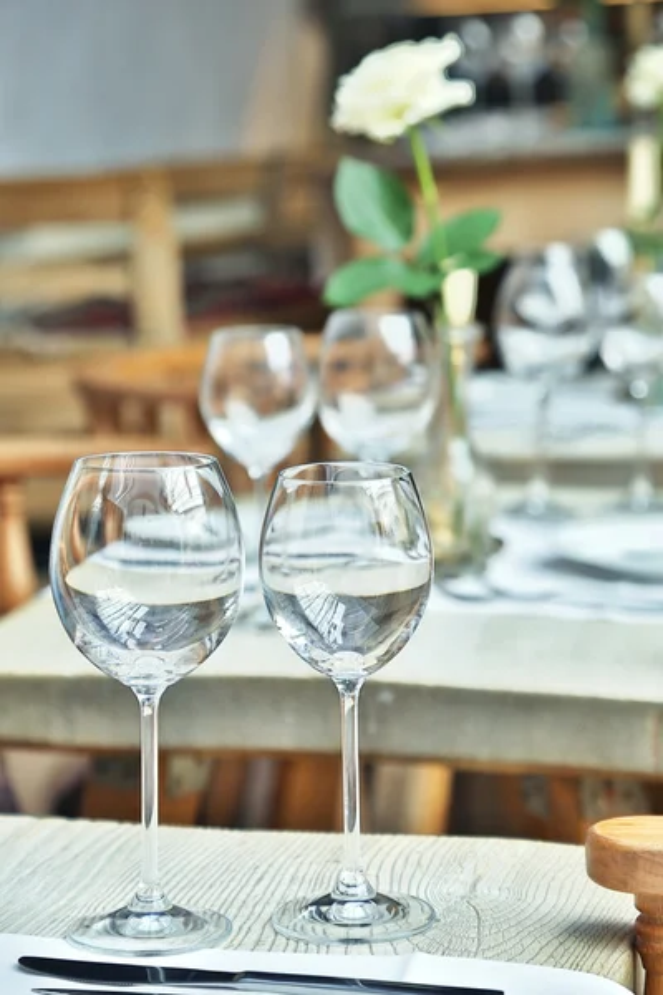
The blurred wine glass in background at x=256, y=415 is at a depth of 6.2 ft.
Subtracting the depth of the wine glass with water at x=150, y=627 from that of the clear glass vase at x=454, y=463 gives 2.2 ft.
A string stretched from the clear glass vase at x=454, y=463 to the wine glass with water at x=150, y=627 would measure 2.3 ft.
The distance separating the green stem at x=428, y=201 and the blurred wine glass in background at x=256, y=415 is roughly 0.6 ft.
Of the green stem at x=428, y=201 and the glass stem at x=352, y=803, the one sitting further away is the green stem.
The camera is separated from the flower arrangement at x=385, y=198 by 6.3 ft.
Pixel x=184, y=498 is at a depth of 4.3 ft.
